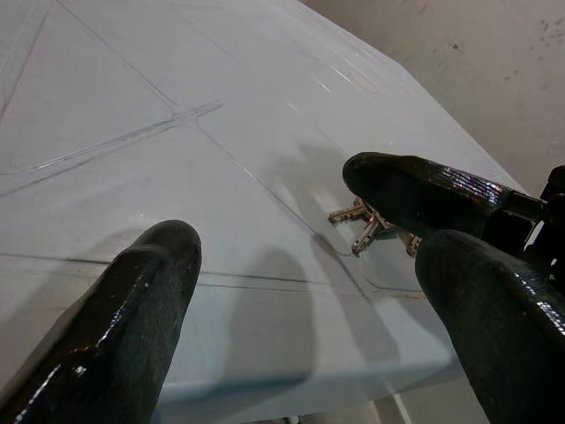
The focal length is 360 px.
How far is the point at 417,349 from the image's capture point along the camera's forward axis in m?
0.152

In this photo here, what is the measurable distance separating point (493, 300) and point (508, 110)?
1068mm

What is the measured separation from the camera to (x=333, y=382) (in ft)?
0.414

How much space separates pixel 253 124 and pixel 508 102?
3.210 feet

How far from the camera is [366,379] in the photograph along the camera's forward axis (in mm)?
136

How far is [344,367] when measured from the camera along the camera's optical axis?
0.125m

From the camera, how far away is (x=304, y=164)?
0.709 ft

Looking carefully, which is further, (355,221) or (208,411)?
(355,221)

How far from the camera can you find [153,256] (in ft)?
0.238

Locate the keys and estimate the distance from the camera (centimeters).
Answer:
(367, 226), 20.0 centimeters

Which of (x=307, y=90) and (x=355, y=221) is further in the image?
(x=307, y=90)

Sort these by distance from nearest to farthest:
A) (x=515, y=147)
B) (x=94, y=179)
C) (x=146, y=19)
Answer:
(x=94, y=179) → (x=146, y=19) → (x=515, y=147)

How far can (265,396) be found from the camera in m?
0.112

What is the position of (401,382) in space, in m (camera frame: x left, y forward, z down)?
(-0.050, 0.153, 0.073)

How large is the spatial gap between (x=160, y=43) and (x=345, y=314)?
202 mm

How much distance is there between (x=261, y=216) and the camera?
0.158m

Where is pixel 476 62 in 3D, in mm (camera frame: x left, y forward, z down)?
(-551, 1026, -436)

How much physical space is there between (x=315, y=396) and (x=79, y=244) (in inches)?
3.71
